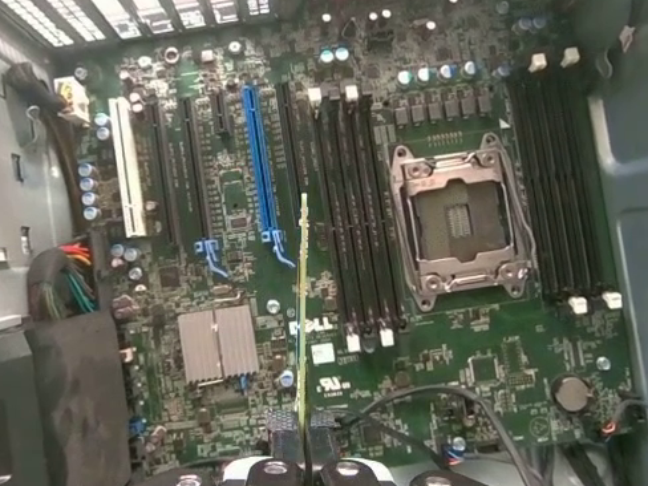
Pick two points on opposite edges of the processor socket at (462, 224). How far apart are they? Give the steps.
Physical span ≈ 8.3 cm
Edge pixels: (452, 154), (473, 288)
Span in pixels = √((473 − 452)² + (288 − 154)²) = 136 px
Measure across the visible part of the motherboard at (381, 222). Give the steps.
Physical span ≈ 31.2 cm
Edge pixels: (97, 271), (597, 185)
Span in pixels = √((597 − 97)² + (271 − 185)²) = 507 px
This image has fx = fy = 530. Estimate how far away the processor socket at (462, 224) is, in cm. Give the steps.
Depth = focal length × physical span / span in pixels = 530 × 8.3 / 136 = 32.3 cm
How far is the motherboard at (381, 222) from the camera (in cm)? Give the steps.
Depth = focal length × physical span / span in pixels = 530 × 31.2 / 507 = 32.6 cm
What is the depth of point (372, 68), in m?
0.33
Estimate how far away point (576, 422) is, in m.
0.32
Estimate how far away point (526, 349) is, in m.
0.32
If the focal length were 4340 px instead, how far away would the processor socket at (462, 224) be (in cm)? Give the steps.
Depth = focal length × physical span / span in pixels = 4340 × 8.3 / 136 = 264.9 cm
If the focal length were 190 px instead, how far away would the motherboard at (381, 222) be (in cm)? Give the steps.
Depth = focal length × physical span / span in pixels = 190 × 31.2 / 507 = 11.7 cm
